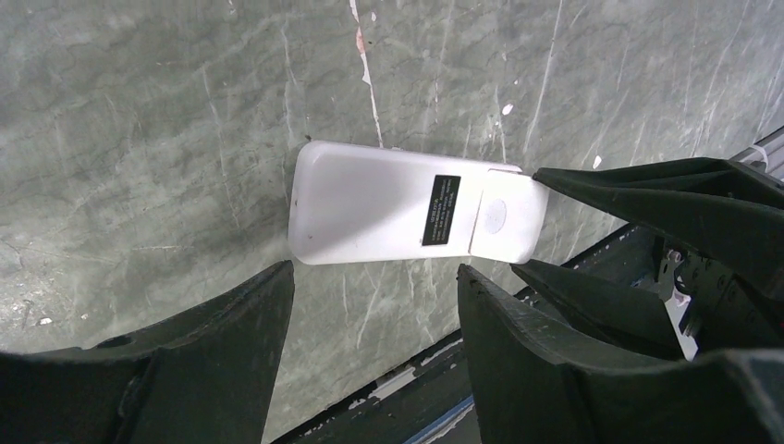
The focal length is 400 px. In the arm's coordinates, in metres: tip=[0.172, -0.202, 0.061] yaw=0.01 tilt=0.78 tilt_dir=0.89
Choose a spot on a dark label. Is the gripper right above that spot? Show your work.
Dark label: at (447, 182)
Where the gripper would land: (335, 243)
Error right in the picture ≈ 0.060 m
Error up in the picture ≈ 0.021 m
Picture right, in the arm's axes = (cos(yaw), sin(yaw)) = (cos(0.01), sin(0.01)) = (1.000, 0.010)
Picture up, in the arm's axes = (-sin(yaw), cos(yaw)) = (-0.010, 1.000)
Move = error right · picture right + error up · picture up = 0.060 · (1.000, 0.010) + 0.021 · (-0.010, 1.000) = (0.060, 0.022) m
Target = tip + move = (0.172, -0.202) + (0.060, 0.022) = (0.232, -0.180) m
Distance to move = √(0.060² + 0.022²) = 0.064 m
Lined up (within 0.02 m)? 0.064 ≥ 0.02, so no
